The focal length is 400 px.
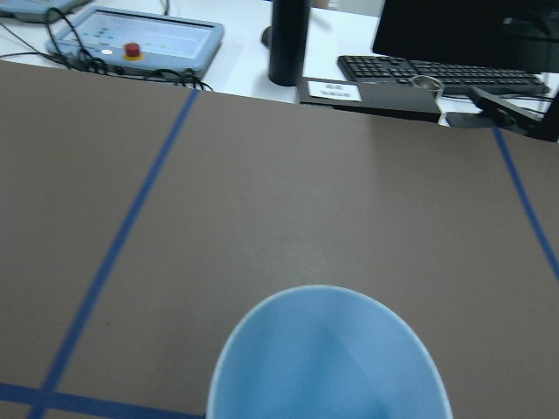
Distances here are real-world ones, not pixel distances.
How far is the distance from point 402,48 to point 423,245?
1.050 feet

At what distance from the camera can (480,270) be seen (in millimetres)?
367

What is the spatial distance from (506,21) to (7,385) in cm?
67.1

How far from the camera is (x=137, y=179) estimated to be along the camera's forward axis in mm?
410

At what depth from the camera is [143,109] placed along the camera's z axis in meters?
0.498

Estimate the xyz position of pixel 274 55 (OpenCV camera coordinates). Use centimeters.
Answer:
(-0.9, -26.4, 69.5)

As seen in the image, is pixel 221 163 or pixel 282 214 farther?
pixel 221 163

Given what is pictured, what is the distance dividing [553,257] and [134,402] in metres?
0.387

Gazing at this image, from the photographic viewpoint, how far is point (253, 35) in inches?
34.62

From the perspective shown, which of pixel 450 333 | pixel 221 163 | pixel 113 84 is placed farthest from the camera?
pixel 113 84

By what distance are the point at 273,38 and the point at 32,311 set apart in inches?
21.67

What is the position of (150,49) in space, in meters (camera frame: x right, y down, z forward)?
(-0.244, -0.300, 0.761)

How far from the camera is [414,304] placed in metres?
0.335

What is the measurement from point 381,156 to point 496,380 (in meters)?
0.262

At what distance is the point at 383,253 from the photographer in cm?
37.1

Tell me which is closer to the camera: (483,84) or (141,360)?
(141,360)

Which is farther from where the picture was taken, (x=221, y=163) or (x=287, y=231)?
(x=221, y=163)

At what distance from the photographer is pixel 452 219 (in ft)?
1.345

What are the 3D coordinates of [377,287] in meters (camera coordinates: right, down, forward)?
(0.084, 0.068, 0.344)

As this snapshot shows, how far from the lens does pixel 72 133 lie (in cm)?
45.3

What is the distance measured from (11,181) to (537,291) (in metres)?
0.501

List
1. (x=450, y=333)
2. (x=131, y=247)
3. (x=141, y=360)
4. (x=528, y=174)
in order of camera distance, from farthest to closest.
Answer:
(x=528, y=174) → (x=131, y=247) → (x=450, y=333) → (x=141, y=360)

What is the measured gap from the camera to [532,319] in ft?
1.096
